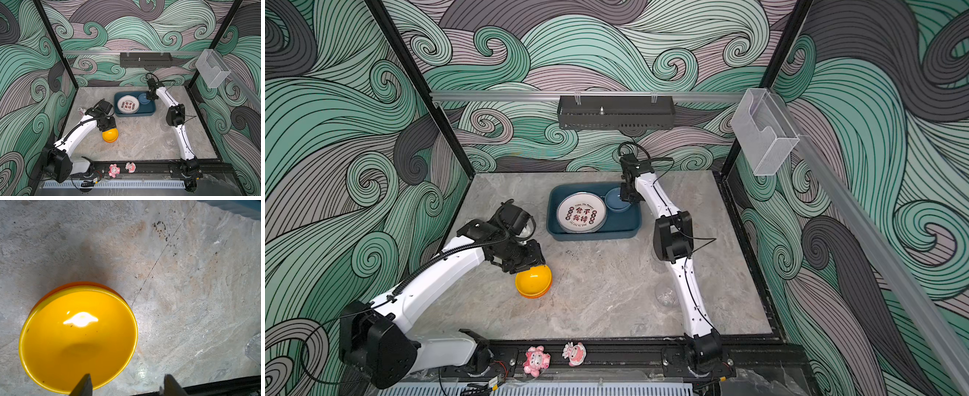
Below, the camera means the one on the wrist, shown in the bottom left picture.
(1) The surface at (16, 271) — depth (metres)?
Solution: 0.167
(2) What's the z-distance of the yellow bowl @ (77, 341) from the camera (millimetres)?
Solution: 192
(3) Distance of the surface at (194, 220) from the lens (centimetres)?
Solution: 22.0
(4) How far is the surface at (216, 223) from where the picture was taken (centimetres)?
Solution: 23.4
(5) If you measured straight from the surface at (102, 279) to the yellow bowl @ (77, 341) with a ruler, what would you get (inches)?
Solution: 3.3
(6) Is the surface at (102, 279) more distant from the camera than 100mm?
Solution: Yes.
